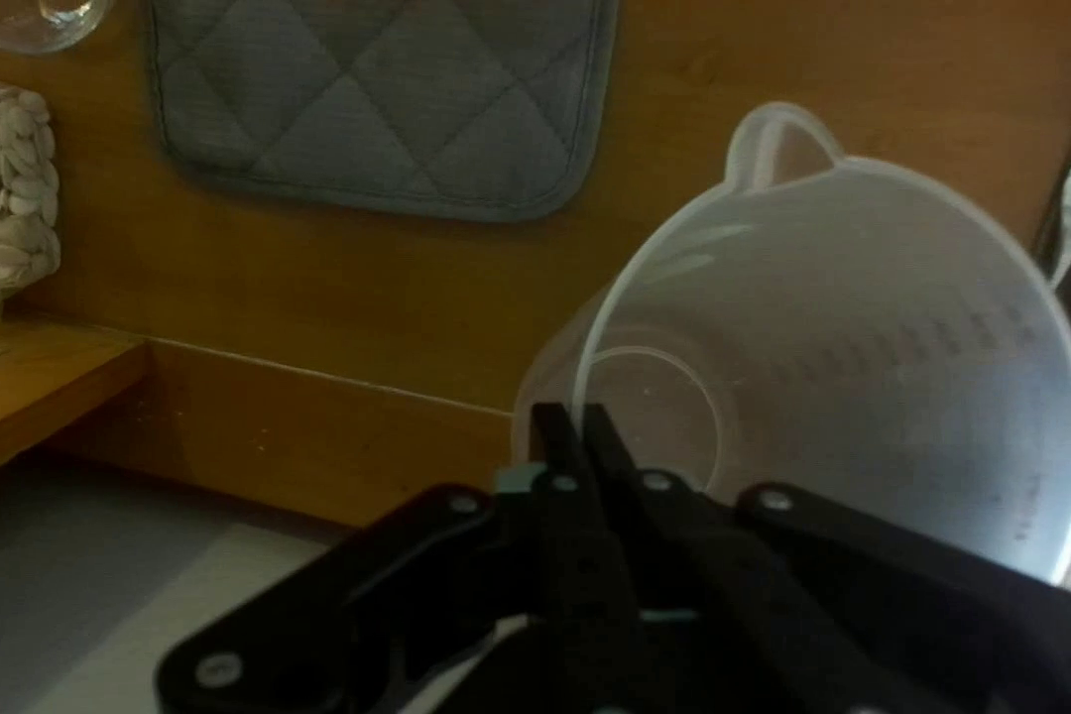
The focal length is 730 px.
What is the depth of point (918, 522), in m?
0.209
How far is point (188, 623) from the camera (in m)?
0.365
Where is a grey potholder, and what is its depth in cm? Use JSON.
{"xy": [386, 105], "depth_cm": 31.0}
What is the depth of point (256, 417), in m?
0.386
